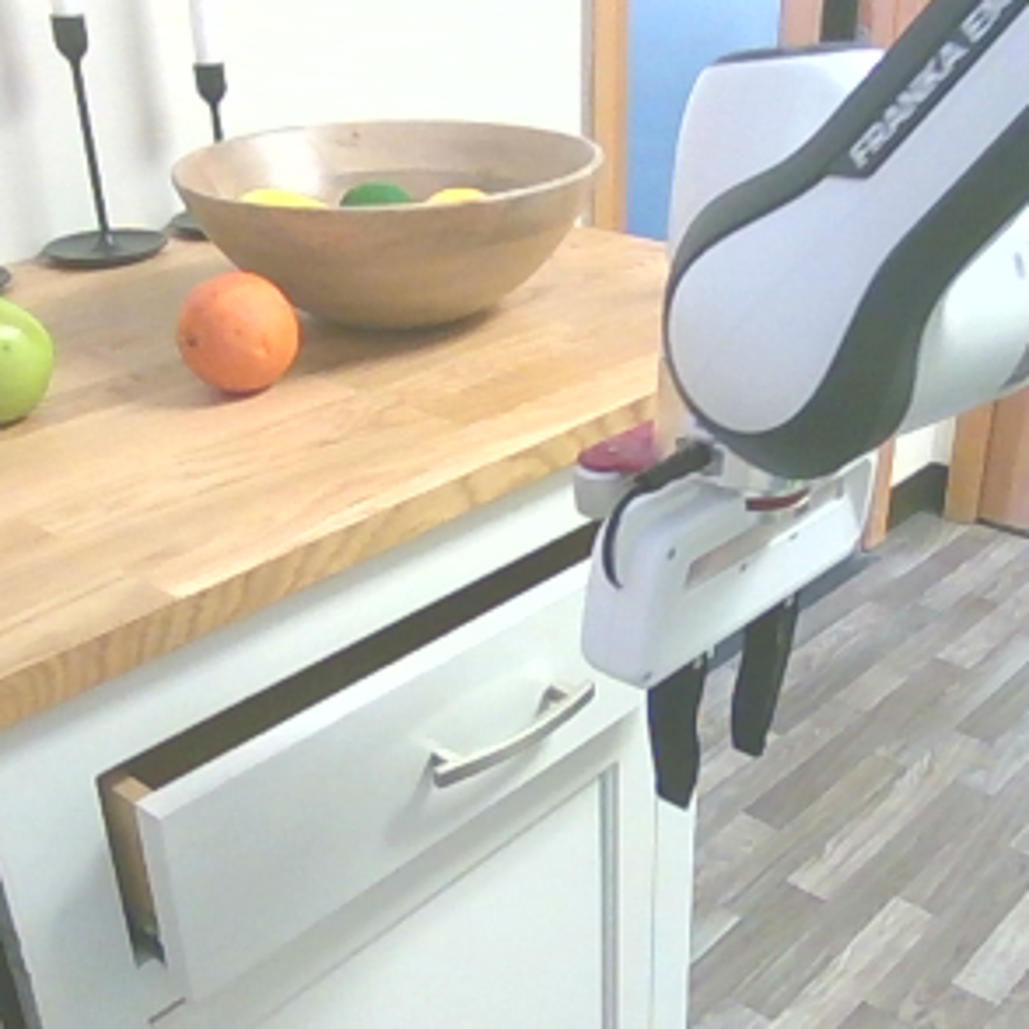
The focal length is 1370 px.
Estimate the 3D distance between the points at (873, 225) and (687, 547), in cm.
19.0
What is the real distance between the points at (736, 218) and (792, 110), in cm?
10.0
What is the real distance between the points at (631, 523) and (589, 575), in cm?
3.2
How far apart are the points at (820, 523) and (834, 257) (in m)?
0.26
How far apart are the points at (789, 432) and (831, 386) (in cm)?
2.3
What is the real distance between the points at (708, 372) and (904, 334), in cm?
6.8
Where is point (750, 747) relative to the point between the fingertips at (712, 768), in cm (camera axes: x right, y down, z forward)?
2.2, -1.0, 1.2
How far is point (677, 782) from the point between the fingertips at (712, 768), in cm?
3.6
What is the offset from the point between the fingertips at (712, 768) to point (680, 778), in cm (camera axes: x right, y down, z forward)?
-1.9, 0.1, -3.2
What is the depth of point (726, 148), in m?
0.54
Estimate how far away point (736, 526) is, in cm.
60.6
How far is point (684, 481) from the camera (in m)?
0.59
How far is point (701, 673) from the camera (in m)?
0.64
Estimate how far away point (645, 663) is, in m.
0.58
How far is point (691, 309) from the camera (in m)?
0.46
